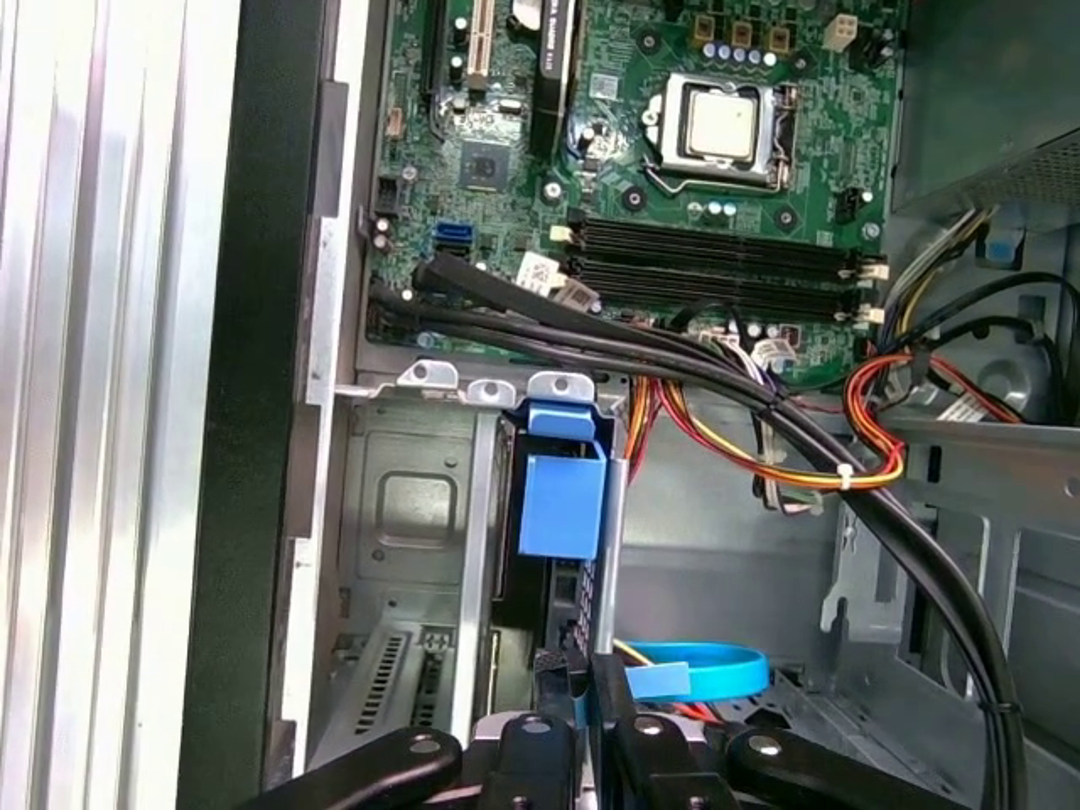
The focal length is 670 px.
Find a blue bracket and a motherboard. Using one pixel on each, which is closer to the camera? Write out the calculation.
Blue bracket: at (564, 488), depth ≈ 17.3 cm
Motherboard: at (635, 159), depth ≈ 31.3 cm
Depths: 17.3 < 31.3
Closer: blue bracket
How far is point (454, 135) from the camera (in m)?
0.30
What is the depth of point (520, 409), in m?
0.18
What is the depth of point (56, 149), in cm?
30.8
